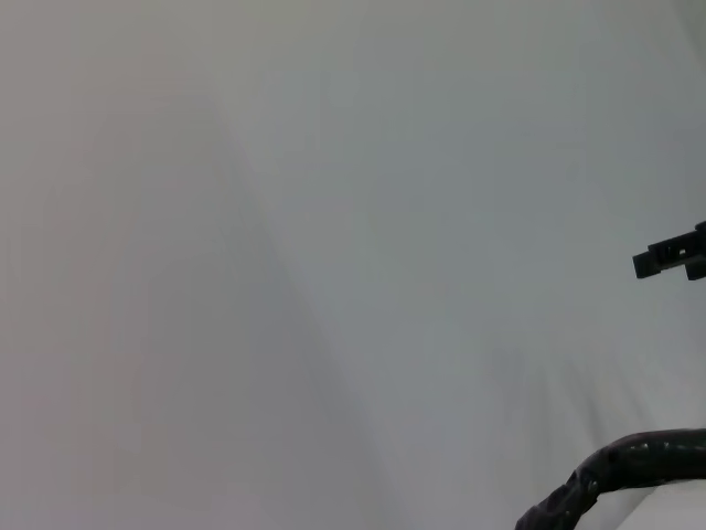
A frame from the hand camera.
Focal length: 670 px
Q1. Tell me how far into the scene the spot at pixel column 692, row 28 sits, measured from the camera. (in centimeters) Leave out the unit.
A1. 92.0

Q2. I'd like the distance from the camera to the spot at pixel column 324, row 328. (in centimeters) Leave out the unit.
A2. 45.1

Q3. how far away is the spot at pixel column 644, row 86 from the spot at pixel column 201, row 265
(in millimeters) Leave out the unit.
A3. 620

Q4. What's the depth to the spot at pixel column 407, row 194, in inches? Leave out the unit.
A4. 21.1

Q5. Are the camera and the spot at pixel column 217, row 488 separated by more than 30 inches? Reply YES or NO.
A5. NO

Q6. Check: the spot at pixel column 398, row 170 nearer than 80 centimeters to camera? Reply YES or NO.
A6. YES

